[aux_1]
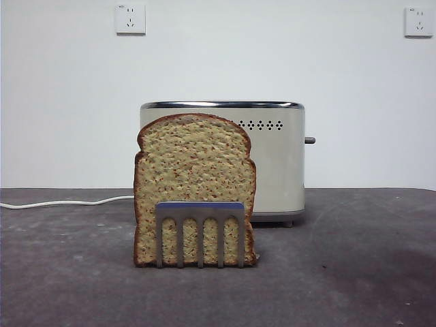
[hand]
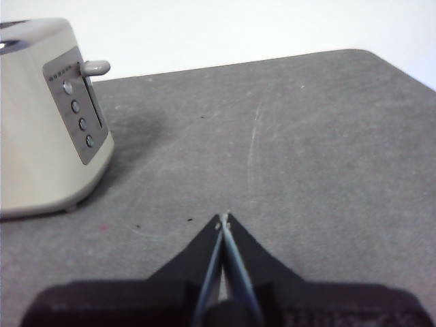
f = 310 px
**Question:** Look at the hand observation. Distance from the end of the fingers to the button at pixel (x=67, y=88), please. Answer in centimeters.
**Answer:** Close to 27.1 cm.

